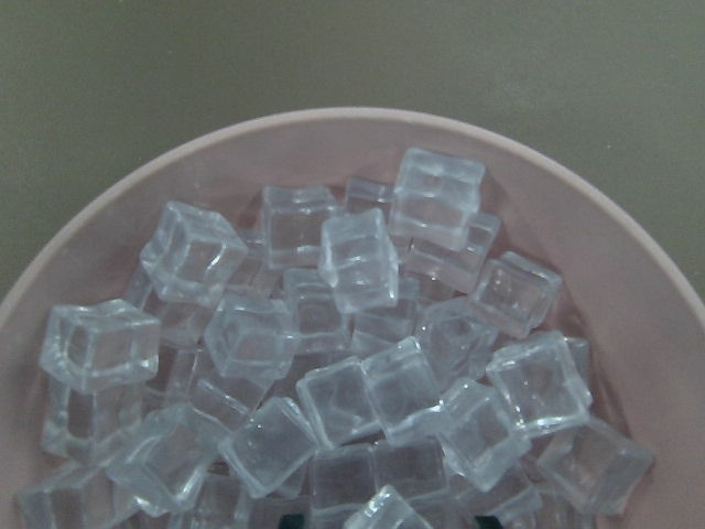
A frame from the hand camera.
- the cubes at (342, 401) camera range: 16.0 cm
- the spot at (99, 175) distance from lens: 24.6 cm
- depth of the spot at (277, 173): 16.2 cm
